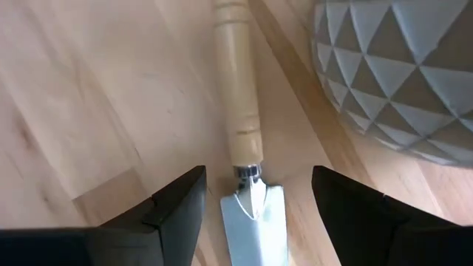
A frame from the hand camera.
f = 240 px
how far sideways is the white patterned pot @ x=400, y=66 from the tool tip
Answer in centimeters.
3.5 cm to the right
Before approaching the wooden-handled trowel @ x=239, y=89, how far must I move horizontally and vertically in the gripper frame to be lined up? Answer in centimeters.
1.1 cm to the left and 3.5 cm up
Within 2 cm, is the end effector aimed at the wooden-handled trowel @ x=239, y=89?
no
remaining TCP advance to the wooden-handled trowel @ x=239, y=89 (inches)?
approximately 0.8 in
